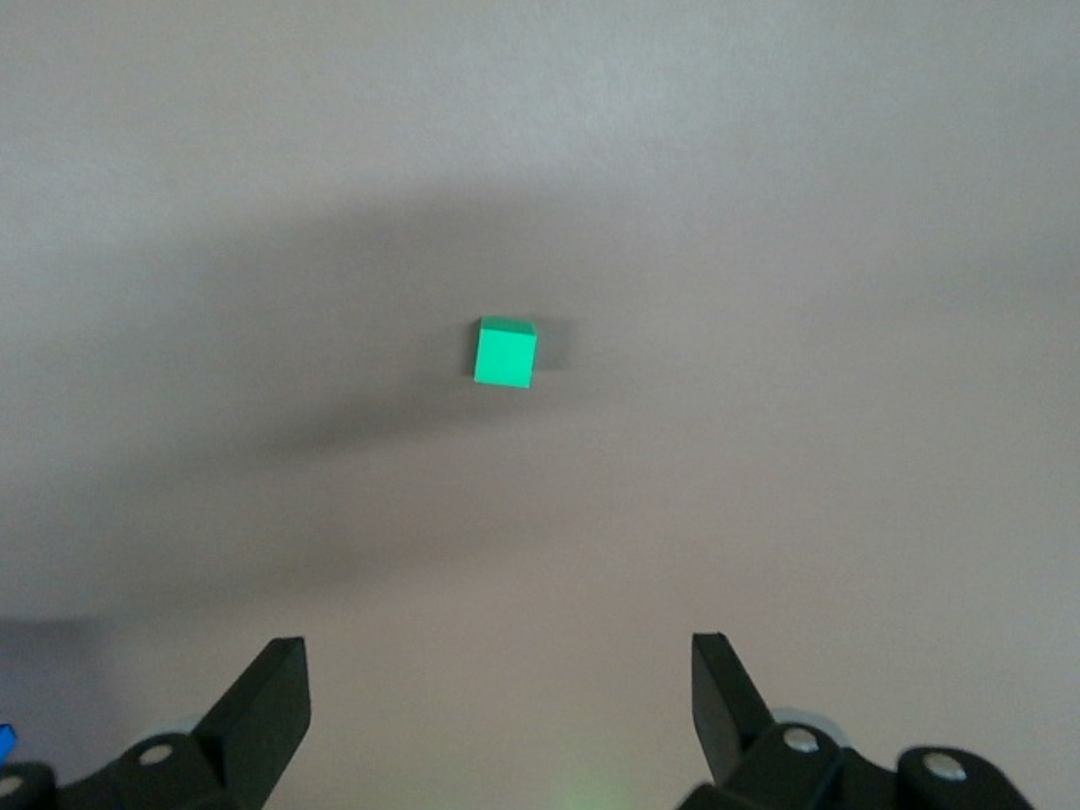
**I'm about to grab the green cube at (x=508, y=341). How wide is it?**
3.7 centimeters

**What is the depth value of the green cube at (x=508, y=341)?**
42.0 centimeters

